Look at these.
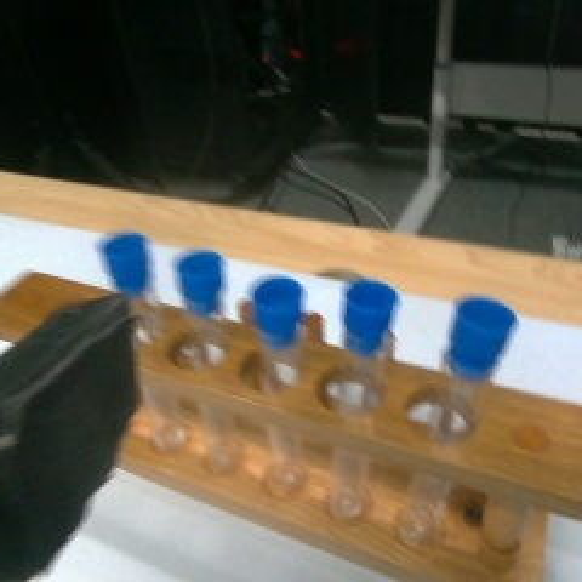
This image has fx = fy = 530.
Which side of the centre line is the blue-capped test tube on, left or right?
left
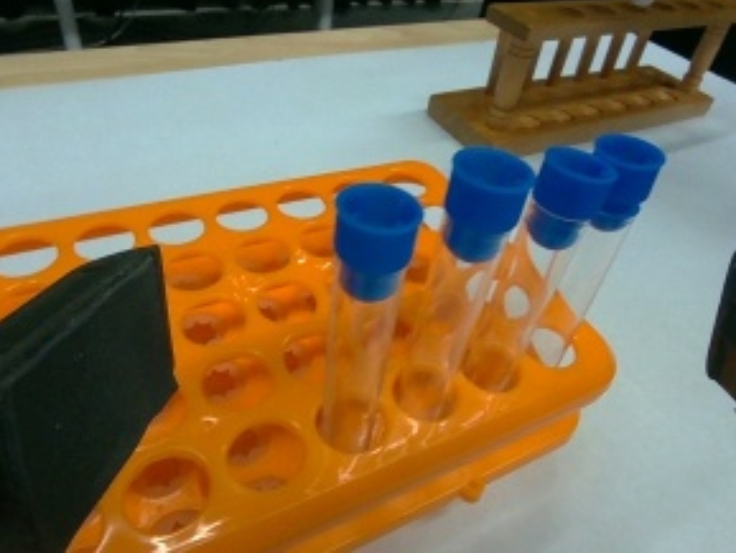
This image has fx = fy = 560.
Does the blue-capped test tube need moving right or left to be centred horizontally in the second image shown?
left
